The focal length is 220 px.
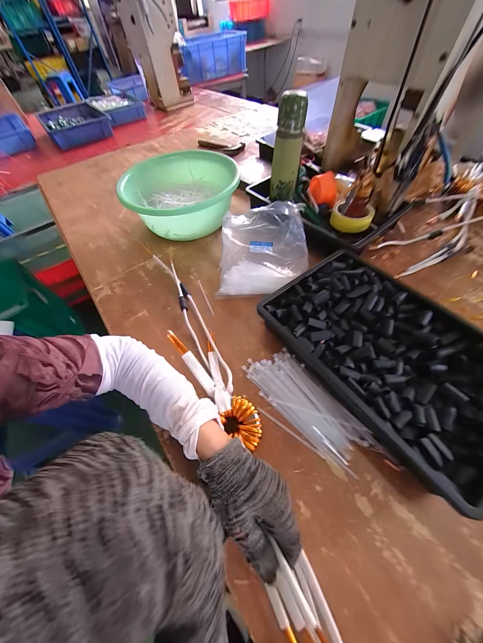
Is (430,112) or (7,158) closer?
(430,112)

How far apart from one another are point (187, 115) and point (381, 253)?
1445mm

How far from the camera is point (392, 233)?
0.558 metres

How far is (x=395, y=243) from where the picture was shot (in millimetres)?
542

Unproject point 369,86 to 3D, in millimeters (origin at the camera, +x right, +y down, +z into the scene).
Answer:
(1044, -1916, 1767)

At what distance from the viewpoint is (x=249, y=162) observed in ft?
2.623

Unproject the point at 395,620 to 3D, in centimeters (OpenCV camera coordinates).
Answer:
(16.5, 31.9, 23.1)

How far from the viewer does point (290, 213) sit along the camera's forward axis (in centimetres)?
50.5

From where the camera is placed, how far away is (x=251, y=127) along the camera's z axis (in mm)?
1023

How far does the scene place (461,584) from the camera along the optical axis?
9.51 inches

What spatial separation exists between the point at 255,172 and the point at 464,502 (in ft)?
2.953

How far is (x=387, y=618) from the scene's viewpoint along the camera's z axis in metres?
0.232

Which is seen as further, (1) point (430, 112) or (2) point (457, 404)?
(1) point (430, 112)

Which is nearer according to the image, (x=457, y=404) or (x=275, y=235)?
(x=457, y=404)

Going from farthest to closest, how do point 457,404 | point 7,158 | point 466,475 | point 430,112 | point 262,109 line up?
1. point 262,109
2. point 7,158
3. point 430,112
4. point 457,404
5. point 466,475

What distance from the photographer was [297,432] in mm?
334

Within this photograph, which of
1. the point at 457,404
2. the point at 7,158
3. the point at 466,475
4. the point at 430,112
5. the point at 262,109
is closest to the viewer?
the point at 466,475

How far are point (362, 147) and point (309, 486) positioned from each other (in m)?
1.011

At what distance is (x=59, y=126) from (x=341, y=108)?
132.1cm

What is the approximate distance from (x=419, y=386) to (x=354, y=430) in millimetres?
115

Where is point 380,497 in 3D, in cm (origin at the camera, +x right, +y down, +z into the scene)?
(18.4, 23.3, 28.6)

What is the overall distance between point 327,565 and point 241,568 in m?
0.101

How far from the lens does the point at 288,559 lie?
207mm
